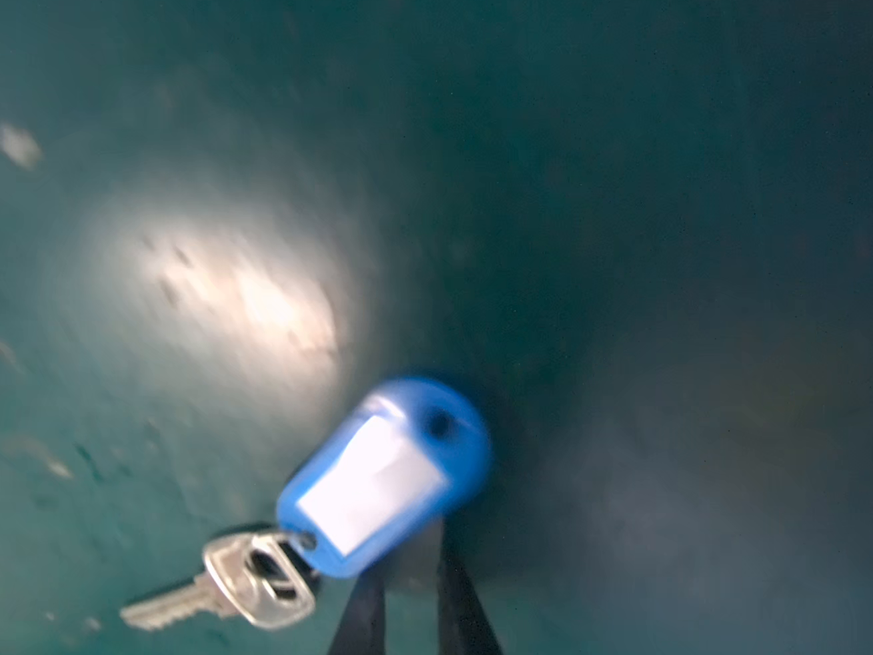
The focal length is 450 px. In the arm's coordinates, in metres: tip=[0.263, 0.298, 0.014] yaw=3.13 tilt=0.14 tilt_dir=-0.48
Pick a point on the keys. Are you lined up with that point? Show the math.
Keys: at (374, 489)
Going straight down, the gripper lands at: (399, 571)
Offset right in the picture ≈ -0.003 m
Offset up in the picture ≈ 0.028 m
Picture right, in the arm's axes = (cos(yaw), sin(yaw)) = (cos(3.13), sin(3.13)) = (-1.000, 0.012)
Picture up, in the arm's axes = (-sin(yaw), cos(yaw)) = (-0.012, -1.000)
Move = offset right × picture right + offset up × picture up = -0.003 × (-1.000, 0.012) + 0.028 × (-0.012, -1.000) = (0.003, -0.028) m
Goal = tip + move = (0.263, 0.298) + (0.003, -0.028) = (0.266, 0.270) m
Distance to move = √(0.003² + (-0.028)²) = 0.028 m
Lined up (within 0.02 m)? 0.028 ≥ 0.02, so no
